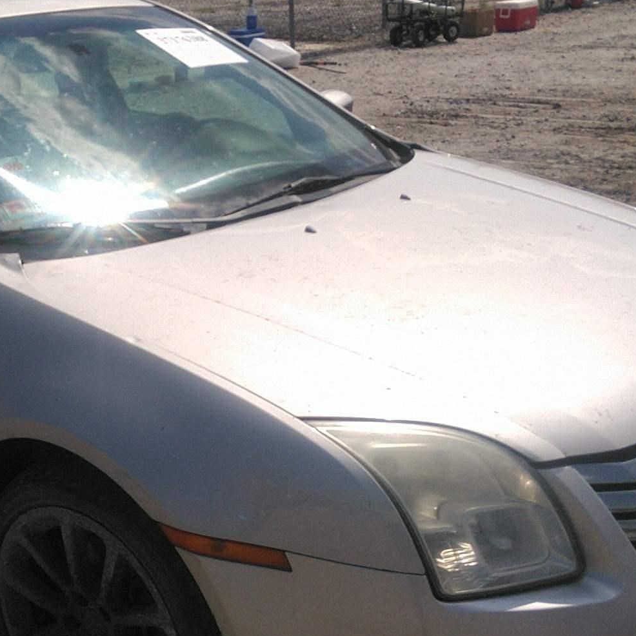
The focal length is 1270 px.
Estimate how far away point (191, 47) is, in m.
3.928
